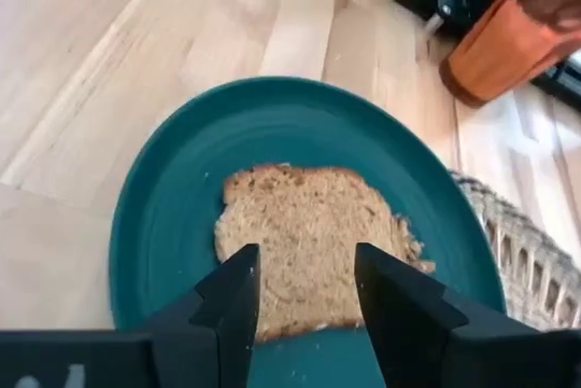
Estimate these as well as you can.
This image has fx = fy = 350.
Only counting the approach direction, the orange cup at (506, 49) is forward of the fingertip plane by 217 millimetres.
Relative to my fingers, the orange cup at (506, 49) is on my right.
On the wrist cam picture, the orange cup at (506, 49) is away from where the fingers aim, vertically, by 70 millimetres up.
